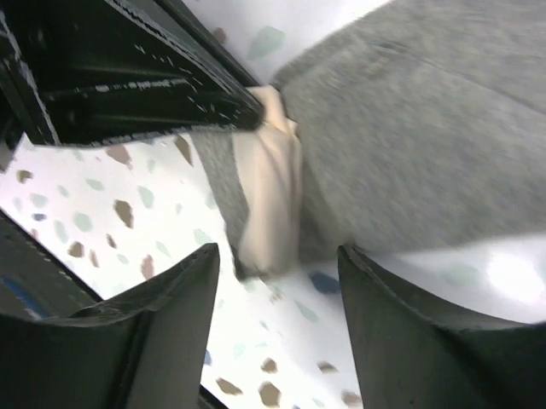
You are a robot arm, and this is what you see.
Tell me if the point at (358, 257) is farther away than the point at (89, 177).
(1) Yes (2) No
2
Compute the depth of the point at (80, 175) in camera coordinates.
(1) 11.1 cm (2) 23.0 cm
2
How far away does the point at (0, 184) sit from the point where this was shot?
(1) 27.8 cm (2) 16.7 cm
1
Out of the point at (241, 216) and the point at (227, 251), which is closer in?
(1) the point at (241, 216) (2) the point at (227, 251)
1
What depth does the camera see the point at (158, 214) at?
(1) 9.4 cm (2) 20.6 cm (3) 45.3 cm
2
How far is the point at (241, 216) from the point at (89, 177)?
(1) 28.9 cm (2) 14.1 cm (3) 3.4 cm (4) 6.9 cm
2
